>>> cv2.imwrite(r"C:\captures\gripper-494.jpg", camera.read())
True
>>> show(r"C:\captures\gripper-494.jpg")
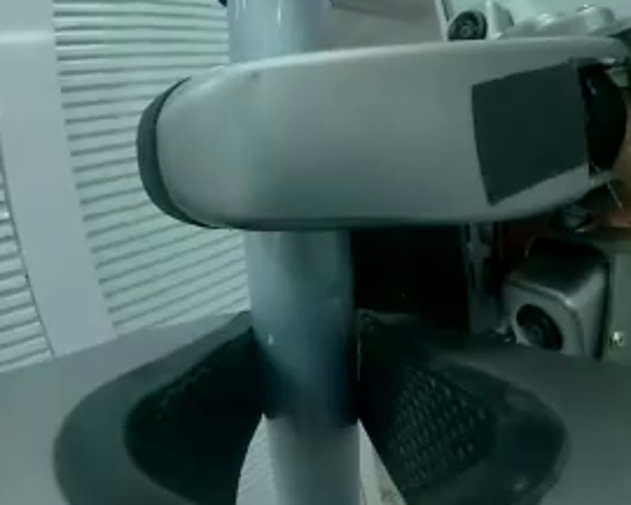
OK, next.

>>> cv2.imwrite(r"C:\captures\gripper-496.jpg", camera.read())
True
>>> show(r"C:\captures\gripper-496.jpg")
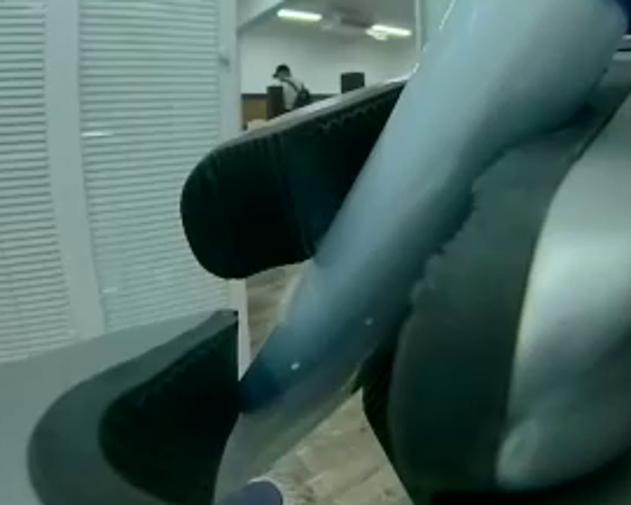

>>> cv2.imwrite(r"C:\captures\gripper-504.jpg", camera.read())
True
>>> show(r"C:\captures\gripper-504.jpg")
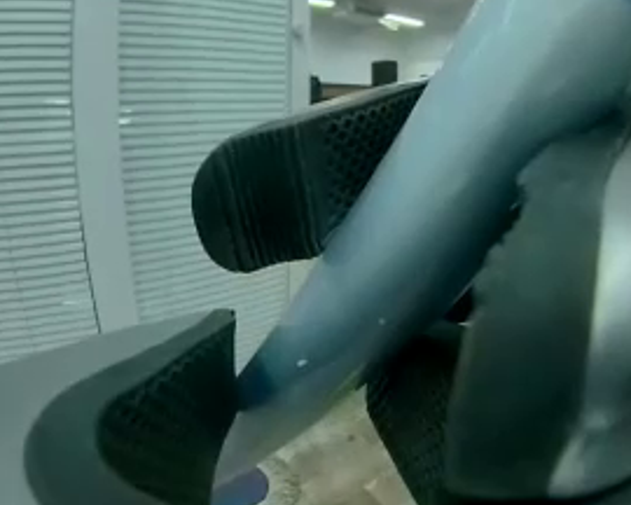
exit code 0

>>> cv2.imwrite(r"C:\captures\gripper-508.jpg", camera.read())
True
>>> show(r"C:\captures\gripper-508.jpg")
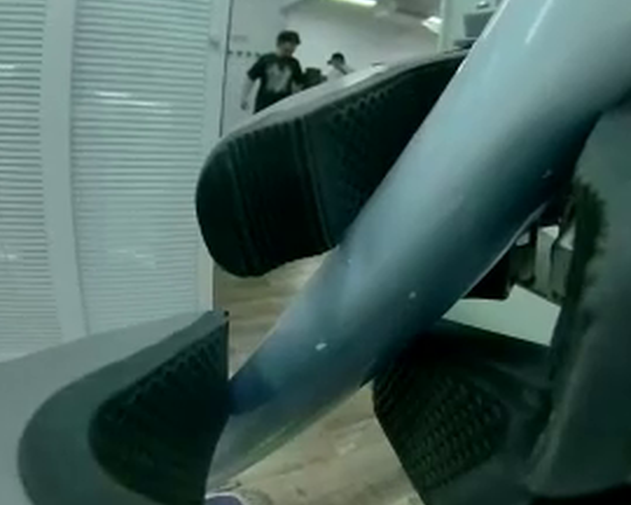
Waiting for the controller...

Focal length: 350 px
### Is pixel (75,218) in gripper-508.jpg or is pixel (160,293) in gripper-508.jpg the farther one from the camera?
Pixel (160,293) in gripper-508.jpg

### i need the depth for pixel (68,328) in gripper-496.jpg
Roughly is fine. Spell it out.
Nine hundred fifteen millimetres

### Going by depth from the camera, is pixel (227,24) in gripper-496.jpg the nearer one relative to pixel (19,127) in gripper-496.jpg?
No

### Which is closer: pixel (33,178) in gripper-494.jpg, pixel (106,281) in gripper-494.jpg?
Pixel (33,178) in gripper-494.jpg

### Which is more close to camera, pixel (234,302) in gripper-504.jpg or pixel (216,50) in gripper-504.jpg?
Pixel (216,50) in gripper-504.jpg

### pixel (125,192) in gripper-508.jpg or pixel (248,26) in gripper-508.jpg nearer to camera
Pixel (125,192) in gripper-508.jpg

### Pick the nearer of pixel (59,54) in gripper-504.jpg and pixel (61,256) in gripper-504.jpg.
Pixel (59,54) in gripper-504.jpg

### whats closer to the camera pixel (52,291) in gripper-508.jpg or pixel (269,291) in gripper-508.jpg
Pixel (52,291) in gripper-508.jpg

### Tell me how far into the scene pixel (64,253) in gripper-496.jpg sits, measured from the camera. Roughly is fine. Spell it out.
Eight hundred forty millimetres

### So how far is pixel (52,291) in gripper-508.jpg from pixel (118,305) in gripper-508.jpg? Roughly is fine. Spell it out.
Two hundred eighteen millimetres

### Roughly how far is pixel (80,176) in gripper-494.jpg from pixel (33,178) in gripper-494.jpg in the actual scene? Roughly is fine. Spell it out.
Sixty-two millimetres

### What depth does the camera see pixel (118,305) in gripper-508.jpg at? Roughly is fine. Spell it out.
One thousand one hundred thirty-two millimetres

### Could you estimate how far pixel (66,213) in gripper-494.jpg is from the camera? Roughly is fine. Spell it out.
Four hundred five millimetres

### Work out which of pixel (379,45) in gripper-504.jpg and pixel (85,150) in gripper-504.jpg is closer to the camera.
Pixel (85,150) in gripper-504.jpg

